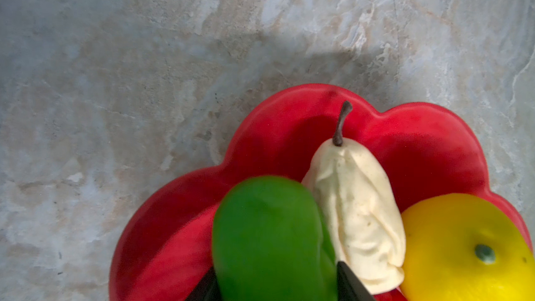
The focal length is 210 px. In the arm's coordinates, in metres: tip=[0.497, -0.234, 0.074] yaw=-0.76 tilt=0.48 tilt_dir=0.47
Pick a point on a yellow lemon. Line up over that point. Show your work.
Yellow lemon: at (472, 275)
Going straight down, the gripper lands at: (276, 272)
Gap right in the image ≈ 0.083 m
Gap up in the image ≈ -0.001 m
Image right, in the arm's axes = (cos(yaw), sin(yaw)) = (cos(-0.76), sin(-0.76)) = (0.725, -0.689)
Image up, in the arm's axes = (-sin(yaw), cos(yaw)) = (0.689, 0.725)
Move = gap right * image right + gap up * image up = 0.083 * (0.725, -0.689) + (-0.001) * (0.689, 0.725) = (0.059, -0.058) m
Goal = tip + move = (0.497, -0.234) + (0.059, -0.058) = (0.556, -0.292) m
Length of the move = sqrt(0.059^2 + (-0.058)^2) = 0.083 m
Lined up to begin with (within 0.02 m)? 0.083 >= 0.02, so no
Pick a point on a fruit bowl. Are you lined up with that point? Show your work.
Fruit bowl: at (426, 148)
Going straight down, the gripper lands at: (276, 272)
Gap right in the image ≈ 0.100 m
Gap up in the image ≈ 0.050 m
Image right, in the arm's axes = (cos(yaw), sin(yaw)) = (cos(-0.76), sin(-0.76)) = (0.725, -0.689)
Image up, in the arm's axes = (-sin(yaw), cos(yaw)) = (0.689, 0.725)
Move = gap right * image right + gap up * image up = 0.100 * (0.725, -0.689) + 0.050 * (0.689, 0.725) = (0.107, -0.033) m
Goal = tip + move = (0.497, -0.234) + (0.107, -0.033) = (0.604, -0.267) m
Length of the move = sqrt(0.107^2 + (-0.033)^2) = 0.112 m
Lined up (within 0.02 m)? 0.112 >= 0.02, so no
